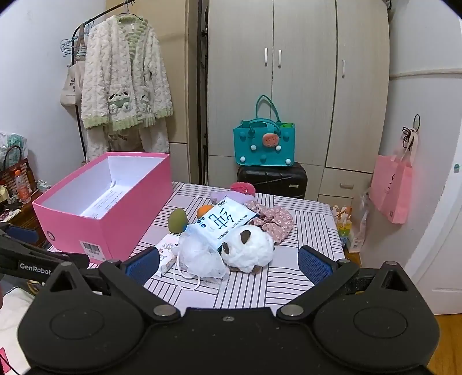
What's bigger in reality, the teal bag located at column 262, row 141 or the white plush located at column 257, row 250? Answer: the teal bag
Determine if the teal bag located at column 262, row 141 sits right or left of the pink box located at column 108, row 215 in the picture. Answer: right
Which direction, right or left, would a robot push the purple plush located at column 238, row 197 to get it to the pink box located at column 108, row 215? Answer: left
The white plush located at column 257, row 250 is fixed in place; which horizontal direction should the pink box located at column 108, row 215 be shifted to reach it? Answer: right
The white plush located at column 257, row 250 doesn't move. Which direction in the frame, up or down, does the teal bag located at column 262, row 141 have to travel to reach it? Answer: down
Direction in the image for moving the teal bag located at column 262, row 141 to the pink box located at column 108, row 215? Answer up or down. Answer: down
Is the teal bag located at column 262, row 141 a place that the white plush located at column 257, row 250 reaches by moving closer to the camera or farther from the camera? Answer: farther
